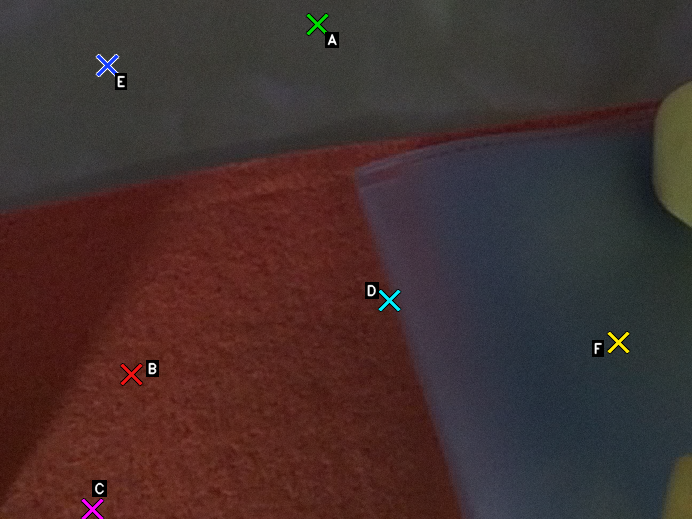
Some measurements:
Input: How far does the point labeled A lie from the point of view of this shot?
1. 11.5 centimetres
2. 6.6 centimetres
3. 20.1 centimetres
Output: 1. 11.5 centimetres
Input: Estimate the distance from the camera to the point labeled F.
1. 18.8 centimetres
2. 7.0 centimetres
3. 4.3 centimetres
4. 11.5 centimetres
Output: 4. 11.5 centimetres
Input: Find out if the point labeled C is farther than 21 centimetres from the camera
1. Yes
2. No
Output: 2. No
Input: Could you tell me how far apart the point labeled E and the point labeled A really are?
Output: 2.9 centimetres
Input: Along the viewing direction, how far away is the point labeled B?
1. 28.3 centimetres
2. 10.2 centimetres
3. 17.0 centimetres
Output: 2. 10.2 centimetres
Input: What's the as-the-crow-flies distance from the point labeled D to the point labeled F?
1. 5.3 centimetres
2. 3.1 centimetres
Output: 2. 3.1 centimetres
